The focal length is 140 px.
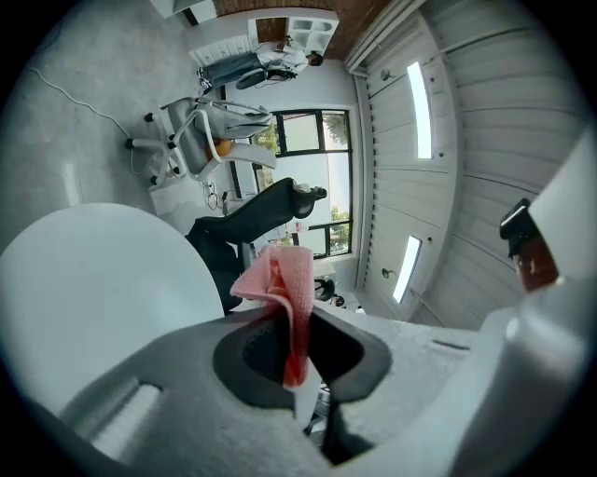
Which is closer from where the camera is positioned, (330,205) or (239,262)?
(239,262)

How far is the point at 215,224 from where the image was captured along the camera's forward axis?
27.50 inches

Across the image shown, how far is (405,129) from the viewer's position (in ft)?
5.599

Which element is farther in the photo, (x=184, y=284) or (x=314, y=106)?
(x=314, y=106)

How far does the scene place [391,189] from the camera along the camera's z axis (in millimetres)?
2481

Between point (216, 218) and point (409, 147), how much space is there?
286.4 centimetres

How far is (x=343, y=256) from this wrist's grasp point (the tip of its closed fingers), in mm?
3957

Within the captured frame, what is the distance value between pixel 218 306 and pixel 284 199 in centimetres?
71.1

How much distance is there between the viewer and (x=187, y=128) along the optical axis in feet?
1.799

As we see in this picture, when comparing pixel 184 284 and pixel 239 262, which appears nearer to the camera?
pixel 184 284

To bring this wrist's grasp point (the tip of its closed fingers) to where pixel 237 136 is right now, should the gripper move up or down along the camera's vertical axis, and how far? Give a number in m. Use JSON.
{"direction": "up", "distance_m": 0.668}

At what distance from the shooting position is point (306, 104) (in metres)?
2.365

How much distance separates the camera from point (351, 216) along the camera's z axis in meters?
3.606

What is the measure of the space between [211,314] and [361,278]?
4271mm

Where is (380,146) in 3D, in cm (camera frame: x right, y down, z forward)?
(172.8, -187.5, 247.6)

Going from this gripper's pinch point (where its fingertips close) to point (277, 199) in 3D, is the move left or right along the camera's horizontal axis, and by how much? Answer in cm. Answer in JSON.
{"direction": "left", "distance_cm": 14.1}

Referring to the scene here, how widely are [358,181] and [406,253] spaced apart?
6.505ft

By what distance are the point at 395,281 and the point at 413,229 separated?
1.187m

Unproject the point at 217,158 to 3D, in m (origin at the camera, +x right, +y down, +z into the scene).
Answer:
(-0.466, -0.436, 0.688)

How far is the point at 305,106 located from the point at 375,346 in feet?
11.976

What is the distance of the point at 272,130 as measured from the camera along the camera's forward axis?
2.713 metres

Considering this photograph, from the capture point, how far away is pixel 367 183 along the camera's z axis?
2.942m

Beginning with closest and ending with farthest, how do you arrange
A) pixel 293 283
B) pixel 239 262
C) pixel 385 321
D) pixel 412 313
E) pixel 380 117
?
pixel 385 321, pixel 293 283, pixel 239 262, pixel 412 313, pixel 380 117

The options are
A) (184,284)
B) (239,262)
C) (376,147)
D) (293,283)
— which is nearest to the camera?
(293,283)

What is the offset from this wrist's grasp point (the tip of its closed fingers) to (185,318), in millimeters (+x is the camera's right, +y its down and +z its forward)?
(-252, 127, 117)

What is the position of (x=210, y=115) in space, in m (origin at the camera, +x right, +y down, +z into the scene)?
(-0.497, -0.667, 0.571)

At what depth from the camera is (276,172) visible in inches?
119.73
